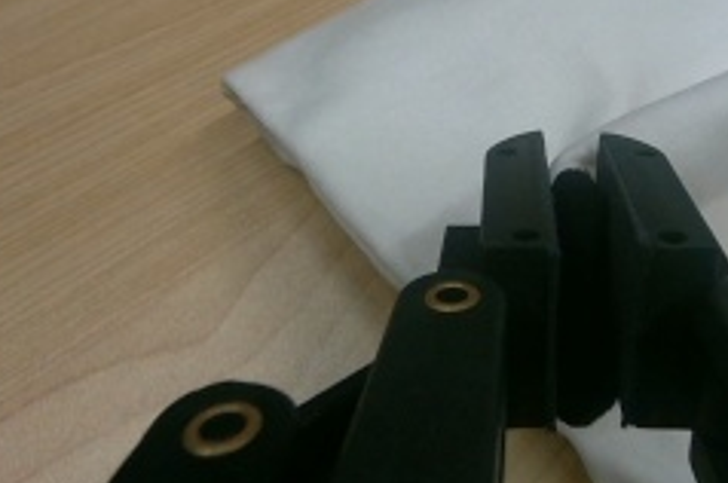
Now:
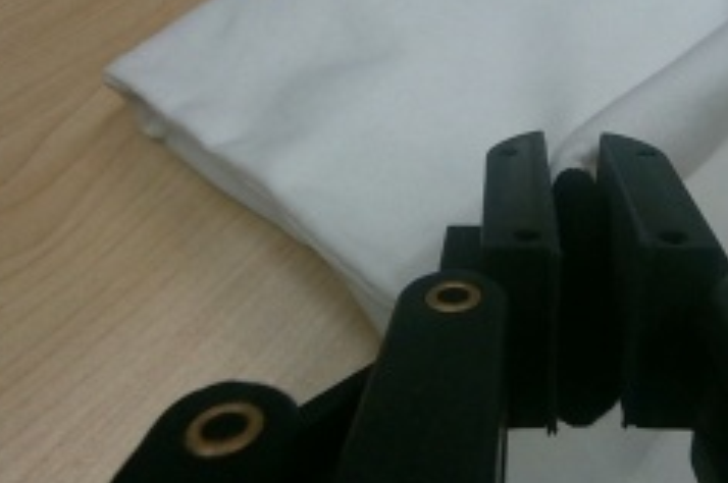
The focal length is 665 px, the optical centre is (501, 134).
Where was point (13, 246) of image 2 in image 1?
hidden
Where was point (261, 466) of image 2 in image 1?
on the gripper
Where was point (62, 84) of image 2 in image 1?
[265, 201]
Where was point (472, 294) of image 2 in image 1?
on the gripper
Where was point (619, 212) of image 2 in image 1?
on the gripper
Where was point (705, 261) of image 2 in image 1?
on the gripper
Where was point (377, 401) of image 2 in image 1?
on the gripper
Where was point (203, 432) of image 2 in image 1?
on the gripper
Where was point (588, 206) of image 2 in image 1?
on the gripper
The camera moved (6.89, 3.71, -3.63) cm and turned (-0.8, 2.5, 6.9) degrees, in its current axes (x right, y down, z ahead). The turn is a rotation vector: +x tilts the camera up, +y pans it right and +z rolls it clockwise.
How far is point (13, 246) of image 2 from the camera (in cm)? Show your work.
Match in image 1: hidden, so can't triangulate
Depth ≈ 16.5 cm
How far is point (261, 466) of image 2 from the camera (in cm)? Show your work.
Match in image 1: it moves with the camera, so can't triangulate
Depth ≈ 5.2 cm
